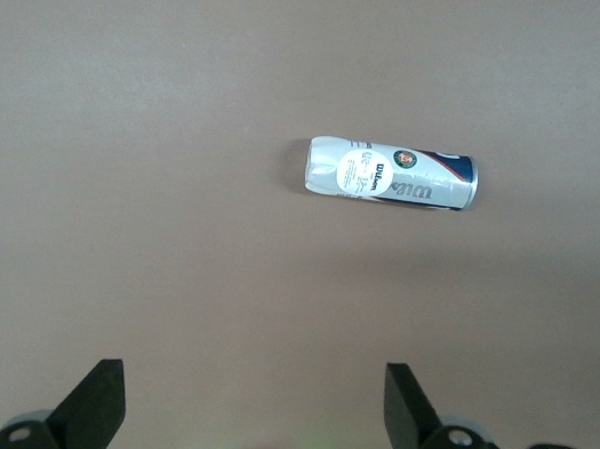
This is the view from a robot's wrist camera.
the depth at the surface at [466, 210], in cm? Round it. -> 64
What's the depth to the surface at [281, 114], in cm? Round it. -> 61
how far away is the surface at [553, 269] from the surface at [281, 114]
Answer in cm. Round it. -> 46
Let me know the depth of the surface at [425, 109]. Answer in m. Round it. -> 0.61
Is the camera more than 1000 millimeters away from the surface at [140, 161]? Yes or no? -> no
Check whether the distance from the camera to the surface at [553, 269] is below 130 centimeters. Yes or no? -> yes
